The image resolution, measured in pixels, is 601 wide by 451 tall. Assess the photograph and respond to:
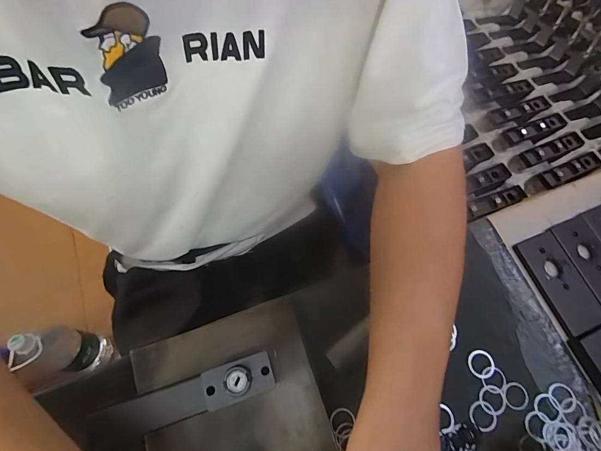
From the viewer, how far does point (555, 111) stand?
64.4 centimetres

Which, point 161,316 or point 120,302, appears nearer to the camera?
point 161,316

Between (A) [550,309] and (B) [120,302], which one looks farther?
(B) [120,302]

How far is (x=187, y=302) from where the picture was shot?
1.418 ft

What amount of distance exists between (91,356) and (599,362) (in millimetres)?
1048

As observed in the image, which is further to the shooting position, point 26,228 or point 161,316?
point 26,228

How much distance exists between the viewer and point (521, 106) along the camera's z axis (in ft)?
2.121

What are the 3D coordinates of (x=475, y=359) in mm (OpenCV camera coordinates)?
(174, 133, 338)

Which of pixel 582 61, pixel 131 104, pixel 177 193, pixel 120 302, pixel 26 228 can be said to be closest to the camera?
pixel 131 104

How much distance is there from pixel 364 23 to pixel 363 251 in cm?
25.9

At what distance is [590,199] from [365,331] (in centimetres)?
33.6

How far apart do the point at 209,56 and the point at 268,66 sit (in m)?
0.042

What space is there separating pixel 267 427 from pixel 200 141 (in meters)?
0.247

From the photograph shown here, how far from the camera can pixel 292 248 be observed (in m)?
0.476

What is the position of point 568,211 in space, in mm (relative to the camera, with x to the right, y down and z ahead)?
(323, -16, 405)

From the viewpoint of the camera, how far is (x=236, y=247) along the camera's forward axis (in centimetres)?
48.3

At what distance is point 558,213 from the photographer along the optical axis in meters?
0.406

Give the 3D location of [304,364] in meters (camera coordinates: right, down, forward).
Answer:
(0.004, 0.126, 0.314)

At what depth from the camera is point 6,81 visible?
193 millimetres

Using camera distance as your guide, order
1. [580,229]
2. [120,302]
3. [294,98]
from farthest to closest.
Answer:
[120,302] > [580,229] > [294,98]

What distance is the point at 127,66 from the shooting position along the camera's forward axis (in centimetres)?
20.6

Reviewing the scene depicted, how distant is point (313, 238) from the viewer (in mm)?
462

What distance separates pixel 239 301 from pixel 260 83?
27.1 cm
